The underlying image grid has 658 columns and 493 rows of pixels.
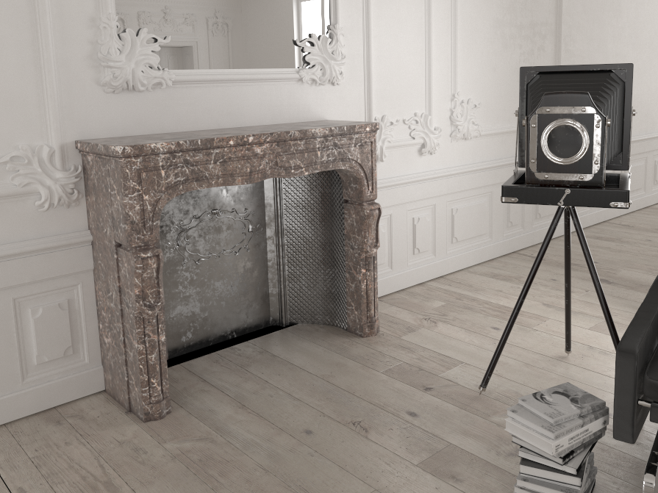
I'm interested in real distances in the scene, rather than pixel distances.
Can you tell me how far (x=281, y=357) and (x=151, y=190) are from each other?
1288 millimetres

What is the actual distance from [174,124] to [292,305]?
4.47 feet

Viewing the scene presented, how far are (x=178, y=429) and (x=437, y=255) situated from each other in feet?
8.28

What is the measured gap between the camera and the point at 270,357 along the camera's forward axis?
143 inches

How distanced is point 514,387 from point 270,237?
163cm

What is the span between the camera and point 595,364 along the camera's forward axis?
11.1ft

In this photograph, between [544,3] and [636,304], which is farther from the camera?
[544,3]

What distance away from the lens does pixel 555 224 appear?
2.93 m

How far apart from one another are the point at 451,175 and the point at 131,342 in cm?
272

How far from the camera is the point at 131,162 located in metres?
2.71

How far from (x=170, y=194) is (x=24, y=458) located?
1217 millimetres

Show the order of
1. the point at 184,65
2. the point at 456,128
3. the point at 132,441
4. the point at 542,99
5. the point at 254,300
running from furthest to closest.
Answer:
the point at 456,128 > the point at 254,300 > the point at 184,65 > the point at 132,441 > the point at 542,99

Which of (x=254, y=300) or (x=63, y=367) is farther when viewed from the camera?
(x=254, y=300)

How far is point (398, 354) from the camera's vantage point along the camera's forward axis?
360 cm

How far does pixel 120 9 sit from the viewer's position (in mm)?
3010

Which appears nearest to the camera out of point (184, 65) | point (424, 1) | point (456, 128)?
point (184, 65)

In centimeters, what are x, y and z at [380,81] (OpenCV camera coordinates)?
(34, -108, 418)

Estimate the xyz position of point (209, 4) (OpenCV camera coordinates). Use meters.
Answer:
(-0.63, -1.26, 3.30)

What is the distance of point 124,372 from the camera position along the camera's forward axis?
3.06 m

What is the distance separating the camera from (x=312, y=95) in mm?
3841

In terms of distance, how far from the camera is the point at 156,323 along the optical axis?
2.94 meters

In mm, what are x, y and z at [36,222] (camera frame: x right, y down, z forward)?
(-1317, -108, 2954)

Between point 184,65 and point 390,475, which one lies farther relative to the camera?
point 184,65
